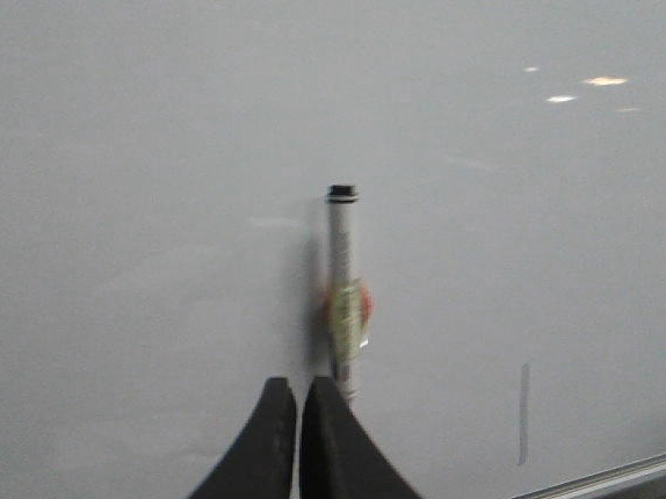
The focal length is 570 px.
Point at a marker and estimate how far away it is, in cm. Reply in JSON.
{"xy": [347, 319], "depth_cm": 31.6}
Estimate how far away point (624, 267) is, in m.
0.418
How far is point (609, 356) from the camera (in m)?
0.425
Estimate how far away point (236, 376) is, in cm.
29.7
